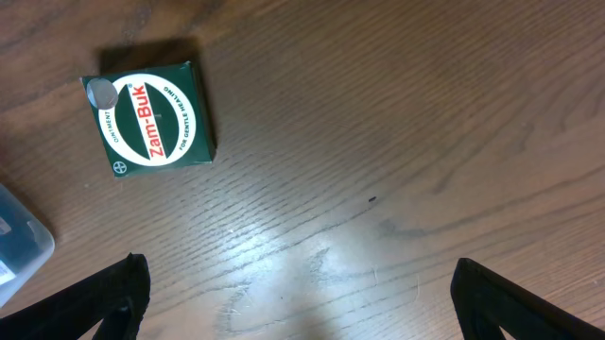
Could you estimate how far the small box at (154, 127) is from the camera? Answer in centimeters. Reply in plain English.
The small box at (154, 127) has a depth from the camera of 18.3cm.
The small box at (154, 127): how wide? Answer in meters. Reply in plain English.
Side to side, the width of the small box at (154, 127) is about 0.063m.
